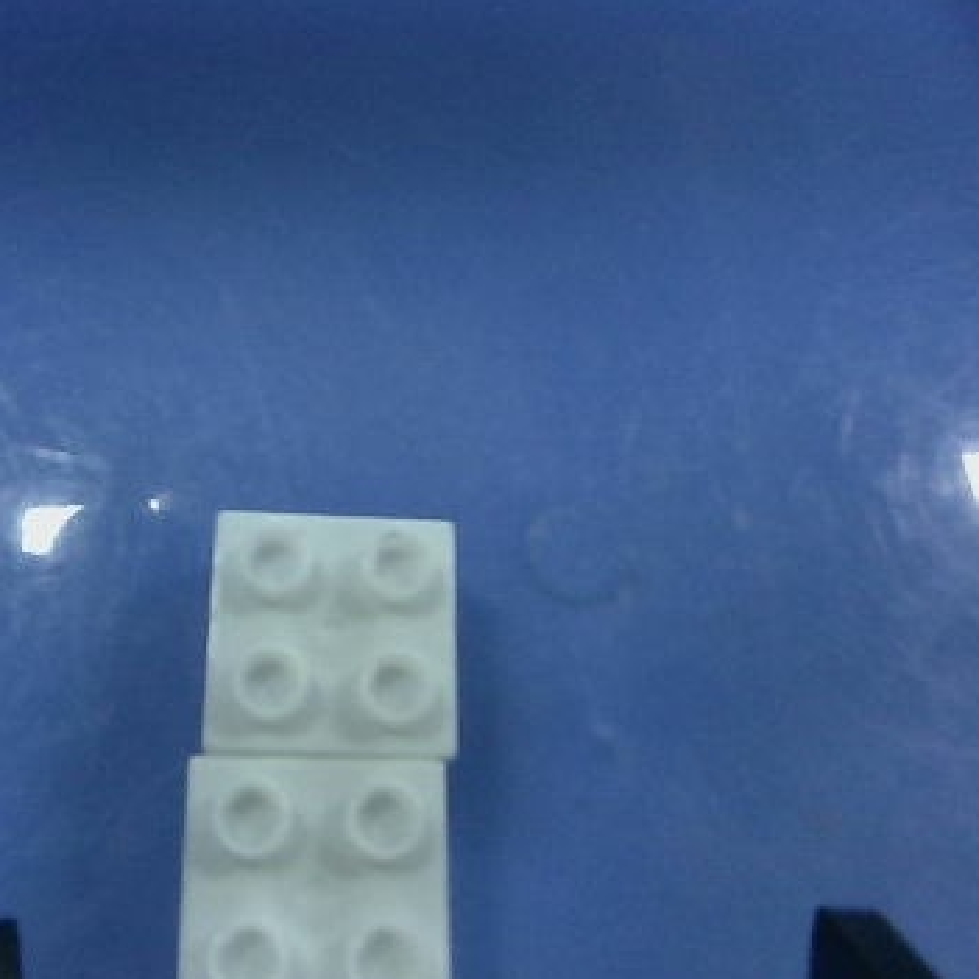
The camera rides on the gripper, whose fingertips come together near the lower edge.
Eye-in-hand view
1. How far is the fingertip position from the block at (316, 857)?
roughly 19 mm
